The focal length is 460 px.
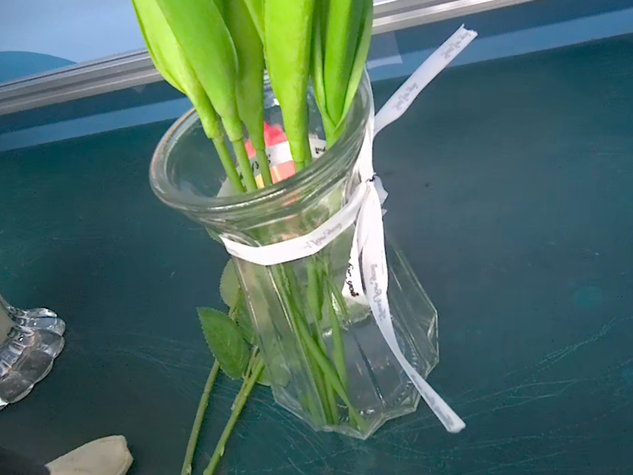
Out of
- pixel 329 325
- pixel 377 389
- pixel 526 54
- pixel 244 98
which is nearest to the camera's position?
pixel 244 98

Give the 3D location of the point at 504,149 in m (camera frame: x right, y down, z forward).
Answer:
(0.176, -0.075, 0.422)

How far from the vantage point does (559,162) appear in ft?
1.283

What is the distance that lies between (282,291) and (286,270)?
1.4cm

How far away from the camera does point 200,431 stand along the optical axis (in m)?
0.323

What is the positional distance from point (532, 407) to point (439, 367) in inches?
2.41

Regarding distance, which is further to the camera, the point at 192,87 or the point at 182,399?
the point at 182,399

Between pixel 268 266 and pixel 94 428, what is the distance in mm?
243

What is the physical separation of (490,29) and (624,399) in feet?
1.305

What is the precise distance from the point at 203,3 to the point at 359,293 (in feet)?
0.402

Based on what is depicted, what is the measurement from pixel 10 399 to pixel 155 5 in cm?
34.5

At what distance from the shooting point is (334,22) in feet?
0.574

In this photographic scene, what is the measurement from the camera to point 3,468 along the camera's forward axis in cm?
21.1

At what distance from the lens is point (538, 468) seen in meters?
0.243

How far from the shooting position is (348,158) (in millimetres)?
179

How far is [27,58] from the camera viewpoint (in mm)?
662

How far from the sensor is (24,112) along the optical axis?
2.301 feet

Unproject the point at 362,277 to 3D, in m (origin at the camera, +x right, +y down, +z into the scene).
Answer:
(0.022, 0.017, 0.208)

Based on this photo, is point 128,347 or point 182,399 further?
point 128,347

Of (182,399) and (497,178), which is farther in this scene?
(497,178)

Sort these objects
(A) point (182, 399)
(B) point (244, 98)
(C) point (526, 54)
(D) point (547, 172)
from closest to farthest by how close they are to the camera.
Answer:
(B) point (244, 98)
(A) point (182, 399)
(D) point (547, 172)
(C) point (526, 54)

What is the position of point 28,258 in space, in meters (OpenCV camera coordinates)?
(-0.315, 0.023, 0.533)

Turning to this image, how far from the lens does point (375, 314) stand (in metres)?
0.207
